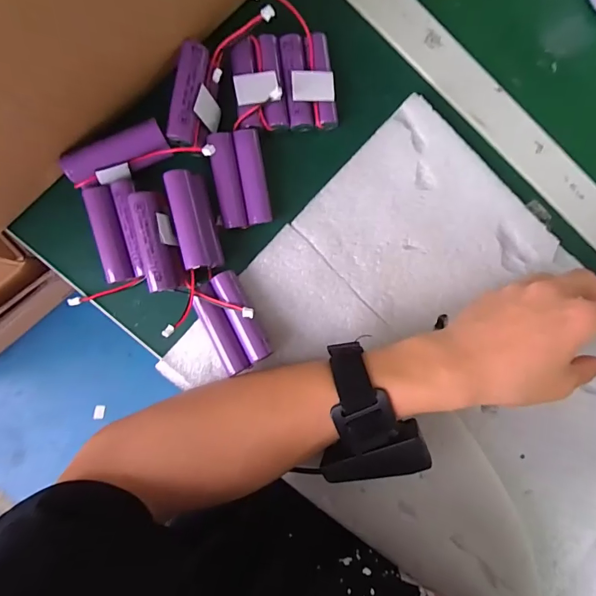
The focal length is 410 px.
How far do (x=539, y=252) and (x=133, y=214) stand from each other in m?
0.307

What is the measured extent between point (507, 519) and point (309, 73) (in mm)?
362

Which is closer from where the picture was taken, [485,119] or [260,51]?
[260,51]

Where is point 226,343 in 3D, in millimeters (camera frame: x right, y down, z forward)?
(-48, 31, 285)

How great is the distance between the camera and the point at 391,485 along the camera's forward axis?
0.309 m

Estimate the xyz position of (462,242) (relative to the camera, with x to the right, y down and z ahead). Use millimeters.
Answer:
(131, -44, 316)

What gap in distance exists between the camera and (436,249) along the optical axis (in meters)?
0.313

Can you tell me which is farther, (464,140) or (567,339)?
(464,140)

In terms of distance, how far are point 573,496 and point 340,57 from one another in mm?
398

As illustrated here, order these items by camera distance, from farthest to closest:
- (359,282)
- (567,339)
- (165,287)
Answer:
(359,282) > (165,287) > (567,339)

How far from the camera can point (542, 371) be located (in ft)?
0.774

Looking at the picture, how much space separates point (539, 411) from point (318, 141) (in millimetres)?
277

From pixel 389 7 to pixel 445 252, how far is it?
0.655 feet

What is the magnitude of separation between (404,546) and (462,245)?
0.232m

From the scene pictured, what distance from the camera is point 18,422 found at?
986 mm

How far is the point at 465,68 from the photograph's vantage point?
32.0cm

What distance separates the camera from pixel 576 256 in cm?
32.6

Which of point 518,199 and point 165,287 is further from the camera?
point 518,199

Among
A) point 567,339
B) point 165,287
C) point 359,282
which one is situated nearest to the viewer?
point 567,339

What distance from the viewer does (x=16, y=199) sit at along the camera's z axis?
0.272 metres

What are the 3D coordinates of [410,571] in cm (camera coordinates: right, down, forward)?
(8.5, 20.2, 30.3)

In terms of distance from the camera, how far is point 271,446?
0.816 ft

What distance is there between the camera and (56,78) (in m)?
0.227
